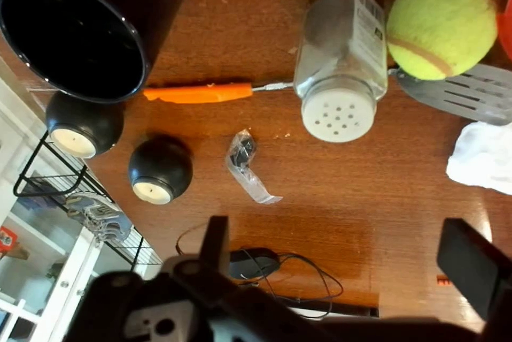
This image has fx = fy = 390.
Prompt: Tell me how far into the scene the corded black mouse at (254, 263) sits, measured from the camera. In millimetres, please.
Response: ~610 mm

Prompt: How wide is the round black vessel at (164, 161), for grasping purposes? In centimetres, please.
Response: ~6.5 cm

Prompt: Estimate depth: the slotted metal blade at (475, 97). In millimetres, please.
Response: ~306 mm

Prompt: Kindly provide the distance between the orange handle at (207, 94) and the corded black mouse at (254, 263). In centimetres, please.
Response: ~33.4 cm

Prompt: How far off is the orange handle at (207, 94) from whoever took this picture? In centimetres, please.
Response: ~34.3 cm

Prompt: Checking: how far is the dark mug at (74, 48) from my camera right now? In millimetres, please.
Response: ~245 mm

